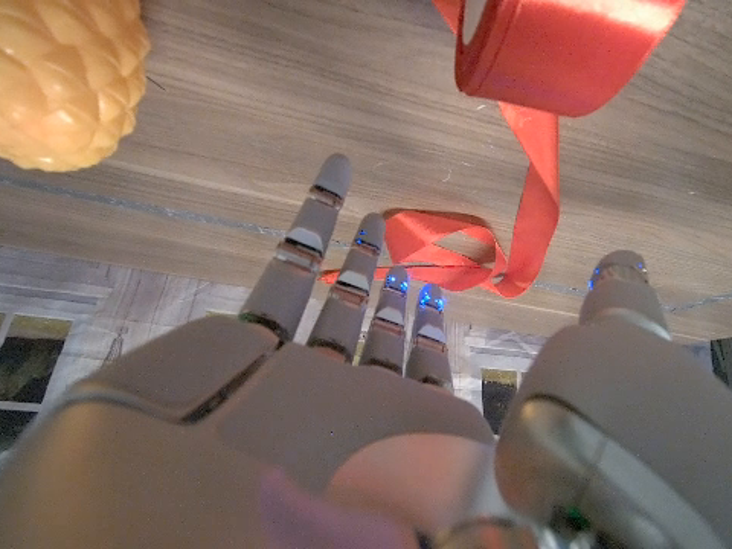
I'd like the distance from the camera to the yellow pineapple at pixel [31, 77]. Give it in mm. ~150 millimetres
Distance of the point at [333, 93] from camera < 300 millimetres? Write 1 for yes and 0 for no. 1
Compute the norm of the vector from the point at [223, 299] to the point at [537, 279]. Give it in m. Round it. ~0.53 metres
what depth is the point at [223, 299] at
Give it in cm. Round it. ~65 centimetres
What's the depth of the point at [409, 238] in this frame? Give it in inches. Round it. ~14 inches
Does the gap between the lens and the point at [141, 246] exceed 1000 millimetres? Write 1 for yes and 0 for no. 0
